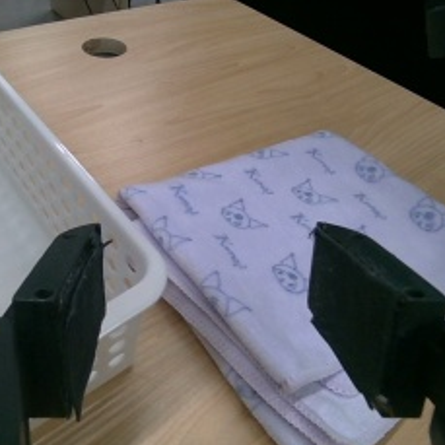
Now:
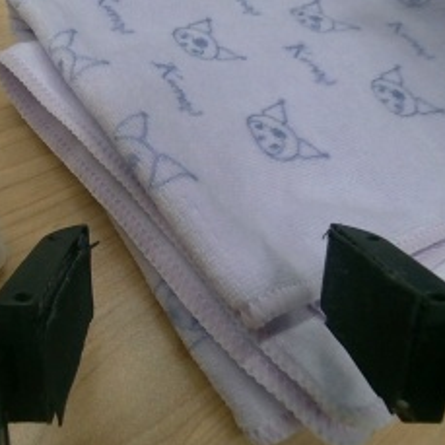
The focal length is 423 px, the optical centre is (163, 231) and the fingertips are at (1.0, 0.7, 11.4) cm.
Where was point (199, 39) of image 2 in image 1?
[237, 214]
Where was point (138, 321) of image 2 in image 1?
[216, 396]
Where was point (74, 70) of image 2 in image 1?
[171, 244]
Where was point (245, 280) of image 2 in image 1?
[283, 367]
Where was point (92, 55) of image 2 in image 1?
[180, 234]
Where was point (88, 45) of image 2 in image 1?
[175, 226]
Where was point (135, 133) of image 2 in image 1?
[214, 284]
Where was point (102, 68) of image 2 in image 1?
[188, 243]
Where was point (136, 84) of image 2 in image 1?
[208, 251]
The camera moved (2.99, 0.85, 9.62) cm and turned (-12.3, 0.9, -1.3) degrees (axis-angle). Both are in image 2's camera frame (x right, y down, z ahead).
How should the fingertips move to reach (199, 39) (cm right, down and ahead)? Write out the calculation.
In image 1: (237, 214)
Lens distortion: small
With the camera's turn undone = (237, 214) rotated by (12.3, -0.9, 1.3) degrees = (234, 123)
Parallax in y = 123 - 39 = 84 px
Pixels from centre = 123 - 231 = -108 px
Depth = (focal length * move down - pixels from centre * move ahead) / parallax = (423 * 0.85 - (-108) * 9.62) / 84 = (359.55 - (-1038.96)) / 84 = 1398.51 / 84 = 16.6 cm
Right of the camera = (x - centre x) * depth / focal length = (199 - 163) * 16.6 / 423 = 1.4 cm
Down from the camera = (y - centre y) * depth / focal length = (39 - 231) * 16.6 / 423 = -7.5 cm
From the fingertips = (right, down, depth) - fingertips = (1.4, -7.5, 16.6) - (1.0, 0.7, 11.4) = (0.4, -8.2, 5.2) cm
Is that point where the fingertips would close? no
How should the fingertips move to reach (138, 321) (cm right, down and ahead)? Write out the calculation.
In image 1: (216, 396)
Lens distortion: small
With the camera's turn undone = (216, 396) rotated by (12.3, -0.9, 1.3) degrees = (204, 299)
Parallax in x = 204 - 138 = 66 px
Pixels from centre = 204 - 163 = 41 px
Depth = (focal length * move right - pixels from centre * move ahead) / parallax = (423 * 2.99 - 41 * 9.62) / 66 = (1264.77 - 394.42) / 66 = 870.35 / 66 = 13.2 cm
Right of the camera = (x - centre x) * depth / focal length = (138 - 163) * 13.2 / 423 = -0.8 cm
Down from the camera = (y - centre y) * depth / focal length = (321 - 231) * 13.2 / 423 = 2.8 cm
From the fingertips = (right, down, depth) - fingertips = (-0.8, 2.8, 13.2) - (1.0, 0.7, 11.4) = (-1.8, 2.1, 1.8) cm
Is that point where the fingertips would close? no
